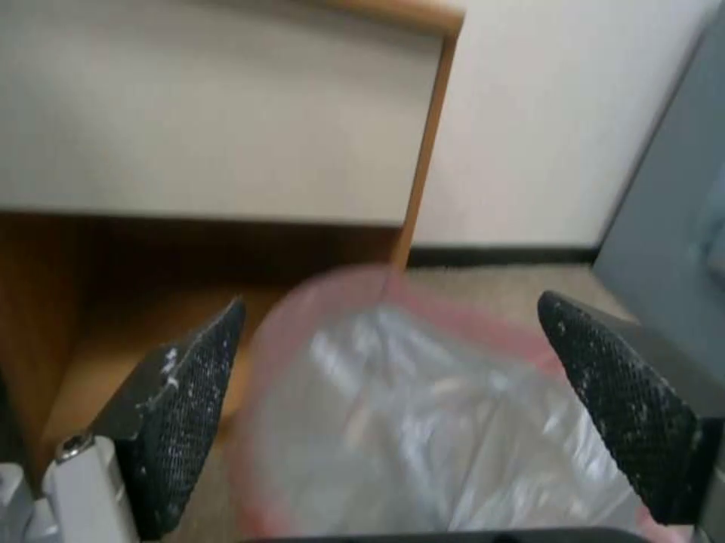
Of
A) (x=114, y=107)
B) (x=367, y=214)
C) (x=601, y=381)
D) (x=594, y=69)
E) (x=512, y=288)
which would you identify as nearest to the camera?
(x=601, y=381)

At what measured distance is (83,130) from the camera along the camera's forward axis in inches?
8.92

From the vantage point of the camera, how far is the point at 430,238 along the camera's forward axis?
2.050ft

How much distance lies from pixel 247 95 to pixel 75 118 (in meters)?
0.106

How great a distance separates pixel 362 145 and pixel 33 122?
0.216 meters

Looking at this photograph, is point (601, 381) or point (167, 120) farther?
point (167, 120)

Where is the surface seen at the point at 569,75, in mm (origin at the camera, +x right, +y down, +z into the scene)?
(294, -215, 518)

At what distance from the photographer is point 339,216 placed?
0.309 m

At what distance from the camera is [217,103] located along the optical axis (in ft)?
0.774

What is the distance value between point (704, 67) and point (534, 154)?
244mm

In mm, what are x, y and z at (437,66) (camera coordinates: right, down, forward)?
(53, -113, 262)

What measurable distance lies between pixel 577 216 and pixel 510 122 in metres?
0.243

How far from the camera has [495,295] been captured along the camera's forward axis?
0.734m

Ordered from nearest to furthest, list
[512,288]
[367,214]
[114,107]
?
1. [114,107]
2. [367,214]
3. [512,288]

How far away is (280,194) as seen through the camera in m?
0.283

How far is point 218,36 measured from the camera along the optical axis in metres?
0.217

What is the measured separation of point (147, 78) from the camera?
0.720 ft

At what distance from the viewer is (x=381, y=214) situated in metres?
0.321

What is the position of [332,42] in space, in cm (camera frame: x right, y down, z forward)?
(-2.0, -11.3, 23.4)

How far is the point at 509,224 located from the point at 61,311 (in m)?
0.656

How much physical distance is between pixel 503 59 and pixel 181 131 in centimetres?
41.5

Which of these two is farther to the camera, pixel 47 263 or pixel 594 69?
pixel 594 69
